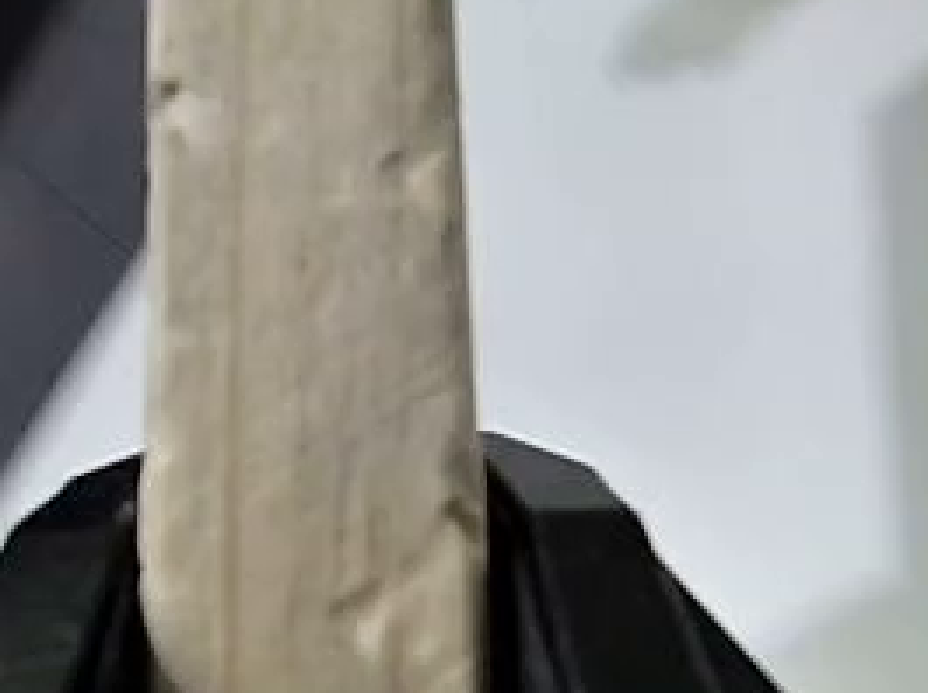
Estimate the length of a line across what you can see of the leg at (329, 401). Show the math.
True size ≈ 2.1 cm
Endpoints: (149, 404), (474, 399)
Apparent size = sqrt((474 - 149)^2 + (404 - 399)^2) = 325 px
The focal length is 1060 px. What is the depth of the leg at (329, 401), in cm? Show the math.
Distance from the camera = focal length * true size / apparent size = 1060 * 2.1 / 325 = 6.8 cm
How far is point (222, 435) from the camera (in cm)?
6.9
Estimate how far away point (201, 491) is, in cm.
6.8
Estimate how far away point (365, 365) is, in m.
0.070
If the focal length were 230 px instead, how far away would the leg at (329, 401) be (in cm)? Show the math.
Distance from the camera = focal length * true size / apparent size = 230 * 2.1 / 325 = 1.5 cm
